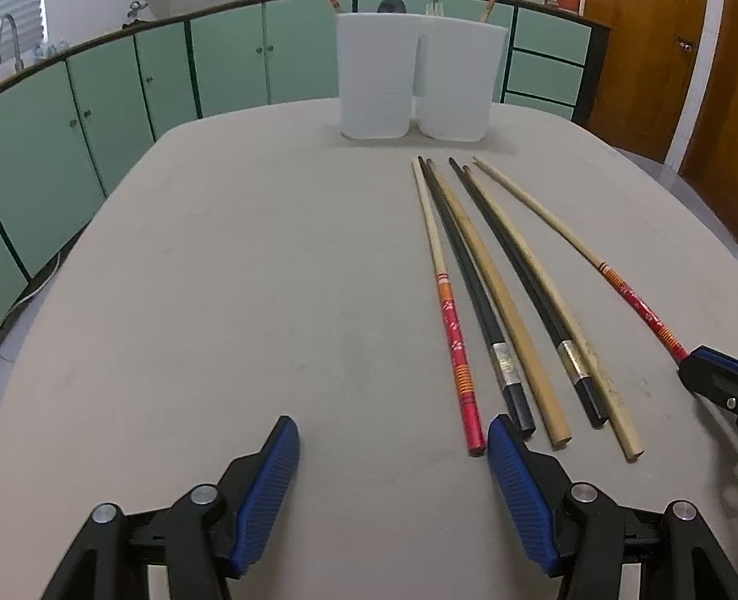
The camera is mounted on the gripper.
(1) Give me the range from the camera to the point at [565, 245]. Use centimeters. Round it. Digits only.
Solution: 21
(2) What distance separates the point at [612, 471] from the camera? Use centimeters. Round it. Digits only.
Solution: 11
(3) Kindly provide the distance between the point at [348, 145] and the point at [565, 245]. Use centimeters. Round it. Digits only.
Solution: 20
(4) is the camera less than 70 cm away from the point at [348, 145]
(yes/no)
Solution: yes
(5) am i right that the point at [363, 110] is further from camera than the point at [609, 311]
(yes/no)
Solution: yes
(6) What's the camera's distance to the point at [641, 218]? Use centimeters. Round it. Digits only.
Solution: 24
